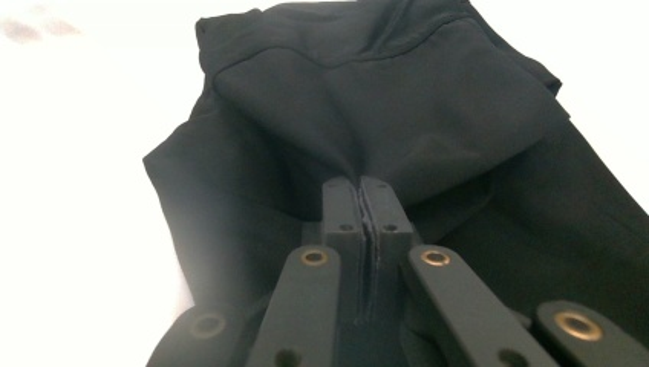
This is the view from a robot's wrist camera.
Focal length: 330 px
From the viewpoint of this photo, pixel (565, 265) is fifteen centimetres away.
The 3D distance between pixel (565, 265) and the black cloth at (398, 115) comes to eleven centimetres.
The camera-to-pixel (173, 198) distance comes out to fifteen centimetres.
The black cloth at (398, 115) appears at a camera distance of nineteen centimetres.
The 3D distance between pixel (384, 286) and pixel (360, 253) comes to one centimetre.
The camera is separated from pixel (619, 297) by thirteen centimetres.
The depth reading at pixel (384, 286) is eight centimetres.
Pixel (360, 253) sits eight centimetres from the camera.
